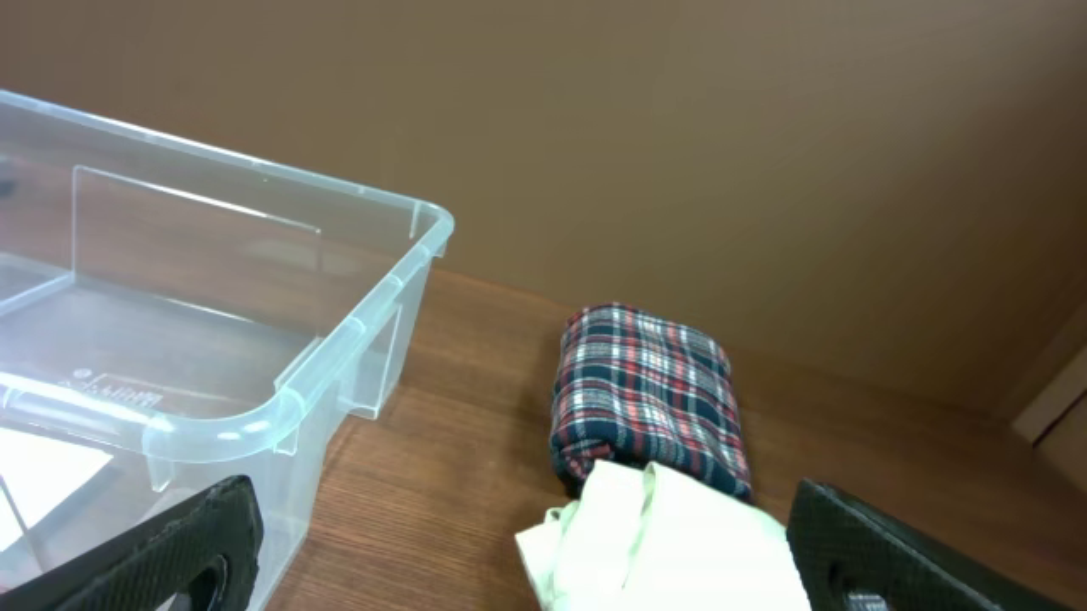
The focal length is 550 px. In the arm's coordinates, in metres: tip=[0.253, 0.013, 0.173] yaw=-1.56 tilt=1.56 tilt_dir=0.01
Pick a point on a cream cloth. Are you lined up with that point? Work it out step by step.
Cream cloth: at (680, 543)
Where the gripper would land, going straight down: below the picture
Gap right in the picture: about 0.103 m
Gap up in the picture: about 0.124 m
Picture right, in the arm's axes = (cos(yaw), sin(yaw)) = (cos(-1.56), sin(-1.56)) = (0.011, -1.000)
Picture up, in the arm's axes = (-sin(yaw), cos(yaw)) = (1.000, 0.011)
Move = gap right * picture right + gap up * picture up = 0.103 * (0.011, -1.000) + 0.124 * (1.000, 0.011) = (0.125, -0.102) m
New position = tip + move = (0.253, 0.013) + (0.125, -0.102) = (0.378, -0.089) m
Length of the move = sqrt(0.125^2 + (-0.102)^2) = 0.161 m
Lined up (within 0.02 m)? 0.161 >= 0.02, so no
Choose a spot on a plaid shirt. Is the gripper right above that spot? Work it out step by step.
Plaid shirt: at (653, 399)
Where the gripper would land, going straight down: below the picture
Gap right in the picture: about 0.118 m
Gap up in the picture: about 0.263 m
Picture right, in the arm's axes = (cos(yaw), sin(yaw)) = (cos(-1.56), sin(-1.56)) = (0.011, -1.000)
Picture up, in the arm's axes = (-sin(yaw), cos(yaw)) = (1.000, 0.011)
Move = gap right * picture right + gap up * picture up = 0.118 * (0.011, -1.000) + 0.263 * (1.000, 0.011) = (0.264, -0.115) m
New position = tip + move = (0.253, 0.013) + (0.264, -0.115) = (0.517, -0.102) m
Length of the move = sqrt(0.264^2 + (-0.115)^2) = 0.288 m
Lined up (within 0.02 m)? 0.288 >= 0.02, so no
